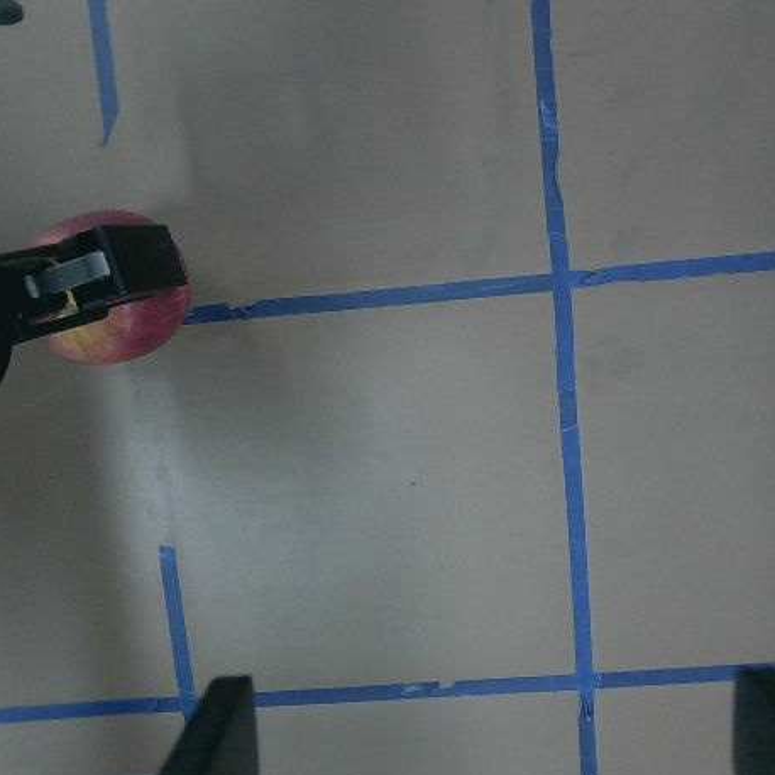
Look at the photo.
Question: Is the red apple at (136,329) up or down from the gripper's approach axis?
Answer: up

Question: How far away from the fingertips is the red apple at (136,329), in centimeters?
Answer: 29.6

